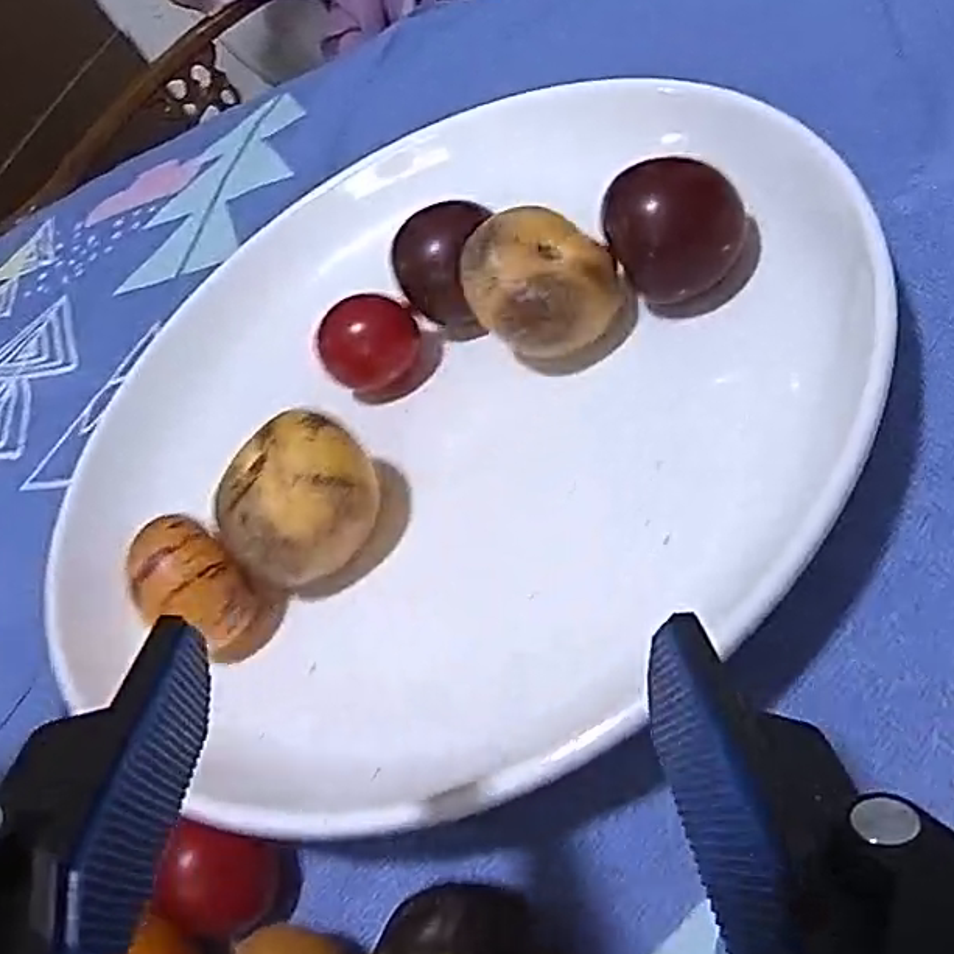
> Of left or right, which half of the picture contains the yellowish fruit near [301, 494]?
left
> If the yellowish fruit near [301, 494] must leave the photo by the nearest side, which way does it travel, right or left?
left
